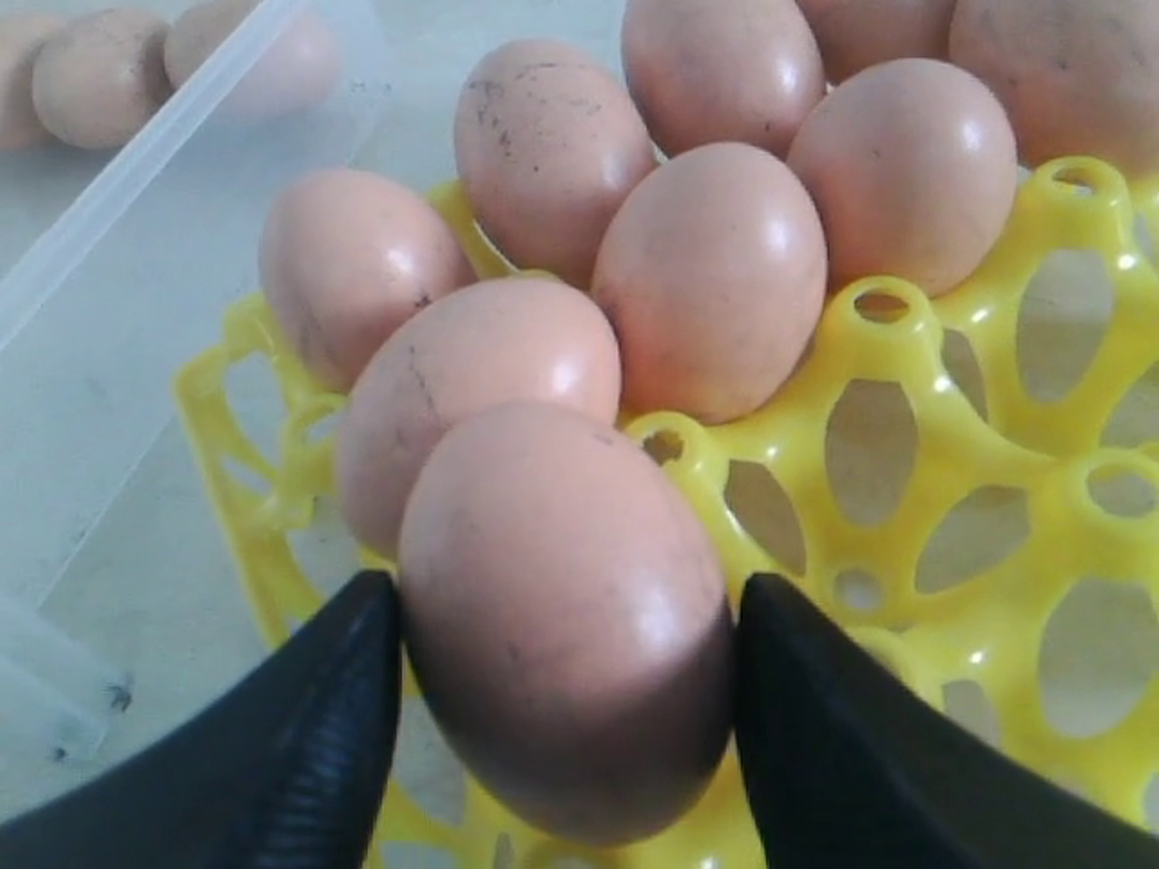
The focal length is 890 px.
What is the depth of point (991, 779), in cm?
7.3
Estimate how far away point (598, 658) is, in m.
0.098
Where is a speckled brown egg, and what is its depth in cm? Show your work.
Location: (509, 339)
Opposite edges: (337, 476), (601, 314)
Span in the image = sqrt((601 - 337)^2 + (476 - 314)^2) = 310 px
True span: about 5.2 cm
Distance = focal length * true span / span in the image = 890 * 5.2 / 310 = 14.9 cm
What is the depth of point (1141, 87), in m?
0.172
